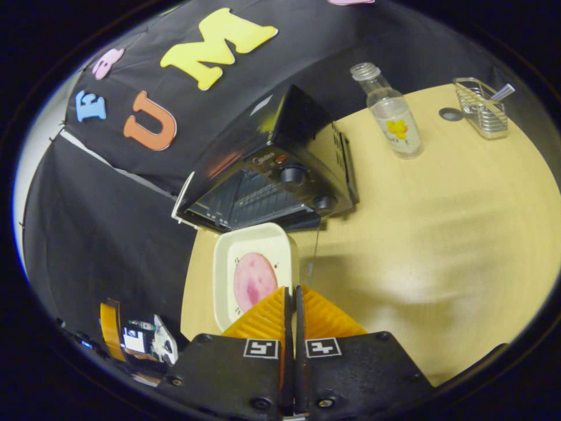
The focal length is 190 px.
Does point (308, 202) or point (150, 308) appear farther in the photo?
point (150, 308)

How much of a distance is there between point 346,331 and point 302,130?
0.245 meters

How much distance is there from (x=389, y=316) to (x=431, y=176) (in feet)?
0.813

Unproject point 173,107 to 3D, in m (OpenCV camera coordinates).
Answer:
(-0.406, -0.439, 0.519)

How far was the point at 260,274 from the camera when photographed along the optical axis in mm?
171

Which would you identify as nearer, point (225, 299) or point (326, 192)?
point (225, 299)

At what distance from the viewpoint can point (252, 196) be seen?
0.484 meters

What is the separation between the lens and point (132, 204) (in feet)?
2.800

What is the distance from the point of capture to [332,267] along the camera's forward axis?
286 mm

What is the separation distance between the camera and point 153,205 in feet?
2.918

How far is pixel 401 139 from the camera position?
8.97 inches

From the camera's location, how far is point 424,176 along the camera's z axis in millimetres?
234

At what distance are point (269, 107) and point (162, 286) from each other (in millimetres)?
1221

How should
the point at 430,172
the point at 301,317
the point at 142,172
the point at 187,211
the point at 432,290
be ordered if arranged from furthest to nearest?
1. the point at 142,172
2. the point at 187,211
3. the point at 430,172
4. the point at 432,290
5. the point at 301,317

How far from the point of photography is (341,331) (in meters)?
0.074

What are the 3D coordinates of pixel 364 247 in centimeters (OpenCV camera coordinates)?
(12.9, 6.3, 26.2)

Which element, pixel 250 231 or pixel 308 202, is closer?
pixel 250 231

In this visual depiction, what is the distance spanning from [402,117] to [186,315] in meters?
0.998

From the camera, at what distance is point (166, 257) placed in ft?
3.354

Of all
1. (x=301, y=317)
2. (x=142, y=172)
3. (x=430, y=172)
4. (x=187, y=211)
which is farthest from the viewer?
(x=142, y=172)

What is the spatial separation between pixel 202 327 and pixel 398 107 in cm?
83.2

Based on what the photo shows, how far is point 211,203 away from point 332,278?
34.4 cm

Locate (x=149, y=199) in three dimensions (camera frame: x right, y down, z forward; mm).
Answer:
(-727, -72, 855)
